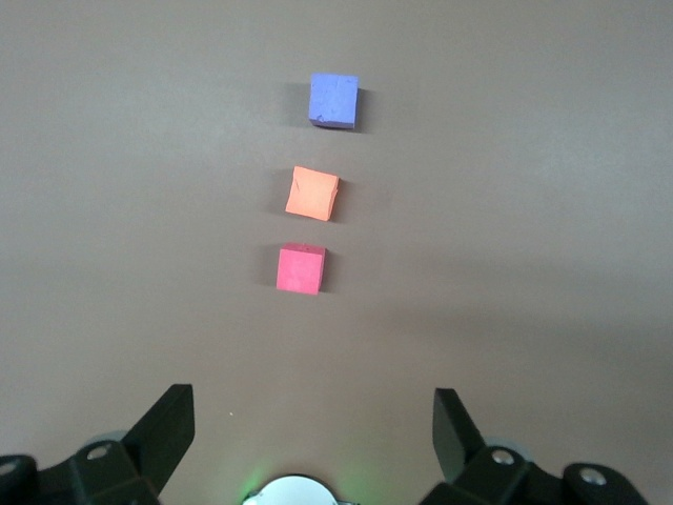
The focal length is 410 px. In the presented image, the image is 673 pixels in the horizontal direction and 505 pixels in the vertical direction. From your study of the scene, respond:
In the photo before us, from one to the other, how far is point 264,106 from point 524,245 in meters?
0.439

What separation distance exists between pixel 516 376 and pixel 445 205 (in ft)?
0.984

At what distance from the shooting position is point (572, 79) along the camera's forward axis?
0.571m

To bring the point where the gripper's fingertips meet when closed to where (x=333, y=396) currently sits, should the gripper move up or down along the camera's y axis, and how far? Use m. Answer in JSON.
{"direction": "down", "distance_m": 0.167}

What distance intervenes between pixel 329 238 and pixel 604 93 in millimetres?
443

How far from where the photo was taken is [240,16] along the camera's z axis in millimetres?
571

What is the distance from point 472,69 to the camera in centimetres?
57.3

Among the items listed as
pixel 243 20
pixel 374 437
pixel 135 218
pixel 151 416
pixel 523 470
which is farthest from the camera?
pixel 374 437

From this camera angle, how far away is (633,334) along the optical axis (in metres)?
0.633

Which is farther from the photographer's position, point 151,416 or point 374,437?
point 374,437

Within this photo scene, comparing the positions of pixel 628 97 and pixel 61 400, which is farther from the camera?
pixel 61 400

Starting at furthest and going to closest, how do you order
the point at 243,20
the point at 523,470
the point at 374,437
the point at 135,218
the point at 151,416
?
the point at 374,437
the point at 135,218
the point at 243,20
the point at 151,416
the point at 523,470

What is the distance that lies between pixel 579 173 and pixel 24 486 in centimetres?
67.9

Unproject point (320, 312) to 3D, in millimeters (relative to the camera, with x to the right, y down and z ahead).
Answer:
(-31, 88, 646)

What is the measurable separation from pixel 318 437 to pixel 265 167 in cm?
45.0

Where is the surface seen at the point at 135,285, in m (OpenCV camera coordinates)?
(-0.327, 0.046, 0.648)

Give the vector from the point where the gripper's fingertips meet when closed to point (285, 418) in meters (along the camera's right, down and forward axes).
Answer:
(-0.081, 0.208, 0.517)

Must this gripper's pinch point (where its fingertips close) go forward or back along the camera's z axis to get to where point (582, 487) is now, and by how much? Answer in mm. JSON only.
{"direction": "back", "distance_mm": 72}

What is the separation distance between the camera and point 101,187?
0.621m

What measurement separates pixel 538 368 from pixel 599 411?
128mm

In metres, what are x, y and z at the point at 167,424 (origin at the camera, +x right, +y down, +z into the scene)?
(-0.054, 0.053, 0.128)

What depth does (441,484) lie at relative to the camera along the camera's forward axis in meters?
0.087

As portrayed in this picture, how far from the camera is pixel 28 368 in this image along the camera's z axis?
679 millimetres

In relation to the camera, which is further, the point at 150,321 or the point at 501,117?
the point at 150,321

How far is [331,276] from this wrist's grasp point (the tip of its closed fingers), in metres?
0.471

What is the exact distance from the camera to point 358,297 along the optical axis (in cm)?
63.9

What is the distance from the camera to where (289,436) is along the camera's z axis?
687 millimetres
